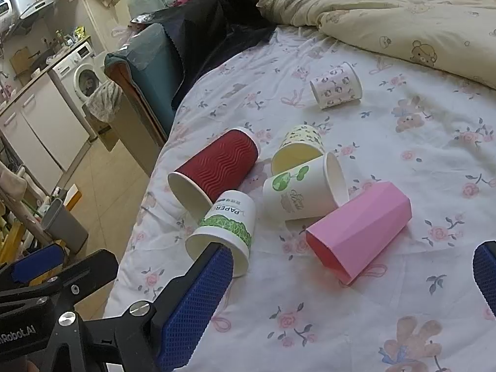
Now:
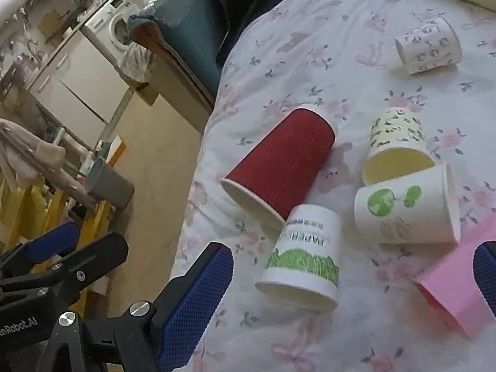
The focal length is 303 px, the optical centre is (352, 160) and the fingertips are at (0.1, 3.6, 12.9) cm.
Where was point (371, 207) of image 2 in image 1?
[274, 185]
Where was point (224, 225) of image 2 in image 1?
[168, 223]
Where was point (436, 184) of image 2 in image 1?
[320, 162]
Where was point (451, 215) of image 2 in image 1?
[331, 184]
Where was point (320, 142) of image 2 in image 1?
[247, 155]
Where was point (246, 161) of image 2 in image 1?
[188, 163]
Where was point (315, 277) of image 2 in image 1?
[229, 232]
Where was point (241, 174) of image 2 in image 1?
[184, 170]
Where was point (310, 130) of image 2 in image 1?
[240, 145]
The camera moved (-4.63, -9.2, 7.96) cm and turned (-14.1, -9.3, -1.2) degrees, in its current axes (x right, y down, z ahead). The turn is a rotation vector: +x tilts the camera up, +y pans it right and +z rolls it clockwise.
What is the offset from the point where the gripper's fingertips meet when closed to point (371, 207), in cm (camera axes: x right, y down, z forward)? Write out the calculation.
Match in image 1: (274, 185)
Lens distortion: small
Without the rotation = (274, 185) rotated by (14.1, 9.3, 1.2) degrees = (325, 109)
Parallax in y = 109 - 207 = -98 px
Pixels from centre = 109 - 160 = -51 px
Depth = (focal length * move down - pixels from centre * move ahead) / parallax = (303 * (-9.2) - (-51) * 7.96) / (-98) = (-2787.6 - (-405.96)) / (-98) = -2381.64 / (-98) = 24.3 cm
Right of the camera = (x - centre x) * depth / focal length = (371 - 352) * 24.3 / 303 = 1.5 cm
Down from the camera = (y - centre y) * depth / focal length = (207 - 160) * 24.3 / 303 = 3.8 cm
Offset = (right, down, depth) - fingertips = (1.5, 3.8, 24.3) - (0.1, 3.6, 12.9) = (1.4, 0.2, 11.4) cm
Between the fingers? no
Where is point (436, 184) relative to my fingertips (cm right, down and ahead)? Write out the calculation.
Match in image 1: (320, 162)
Lens distortion: small
Without the rotation = (320, 162) rotated by (14.1, 9.3, 1.2) degrees = (370, 86)
Parallax in y = 86 - 184 = -98 px
Pixels from centre = 86 - 160 = -74 px
Depth = (focal length * move down - pixels from centre * move ahead) / parallax = (303 * (-9.2) - (-74) * 7.96) / (-98) = (-2787.6 - (-589.04)) / (-98) = -2198.56 / (-98) = 22.4 cm
Right of the camera ≈ 6.4 cm
Down from the camera ≈ 1.8 cm
Offset = (right, down, depth) - fingertips = (6.4, 1.8, 22.4) - (0.1, 3.6, 12.9) = (6.3, -1.8, 9.5) cm
Between the fingers? no
